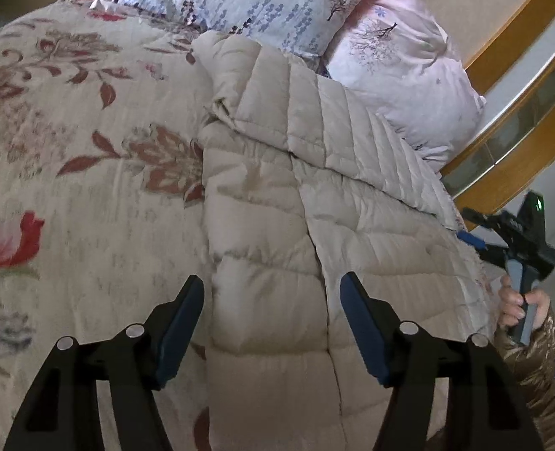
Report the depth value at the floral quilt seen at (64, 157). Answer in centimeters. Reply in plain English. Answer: 10.9 cm.
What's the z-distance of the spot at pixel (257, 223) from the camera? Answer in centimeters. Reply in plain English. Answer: I'd say 15.1 cm.
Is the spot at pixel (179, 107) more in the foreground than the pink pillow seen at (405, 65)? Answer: yes
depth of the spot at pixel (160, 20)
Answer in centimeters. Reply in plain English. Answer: About 27.3 cm from the camera.
